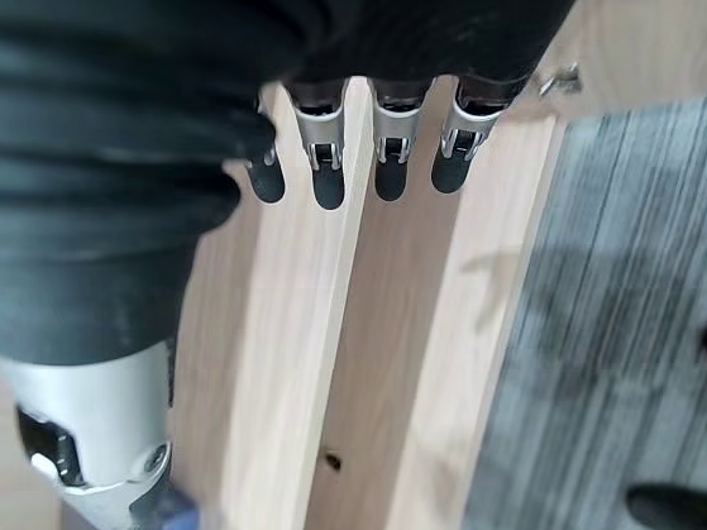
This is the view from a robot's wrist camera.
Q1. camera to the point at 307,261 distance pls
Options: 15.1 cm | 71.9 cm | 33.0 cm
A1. 33.0 cm

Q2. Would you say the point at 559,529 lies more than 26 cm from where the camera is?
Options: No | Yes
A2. Yes

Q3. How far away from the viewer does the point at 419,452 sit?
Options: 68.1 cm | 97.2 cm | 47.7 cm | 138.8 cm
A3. 68.1 cm

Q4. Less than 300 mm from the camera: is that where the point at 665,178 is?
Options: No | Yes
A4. No

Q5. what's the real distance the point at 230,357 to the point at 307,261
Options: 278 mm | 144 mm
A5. 144 mm

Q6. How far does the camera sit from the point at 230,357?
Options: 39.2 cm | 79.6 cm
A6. 39.2 cm

